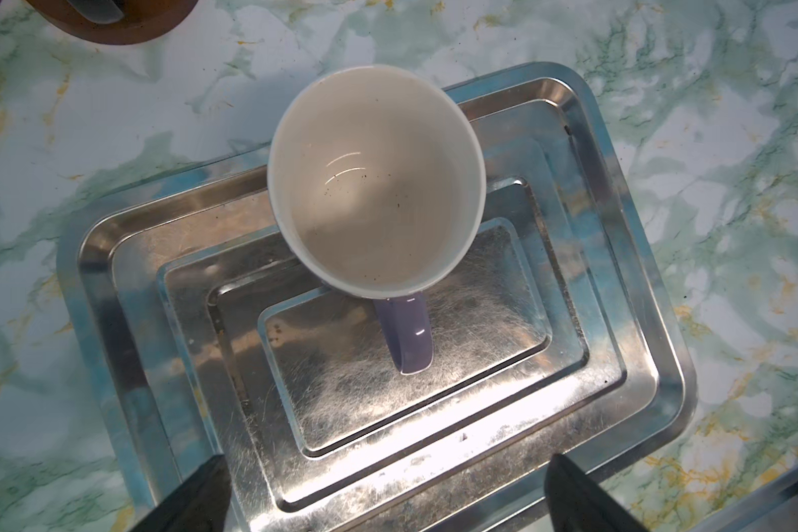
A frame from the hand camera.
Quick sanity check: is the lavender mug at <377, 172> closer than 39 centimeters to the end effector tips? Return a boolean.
true
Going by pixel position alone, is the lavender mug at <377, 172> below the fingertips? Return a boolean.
false
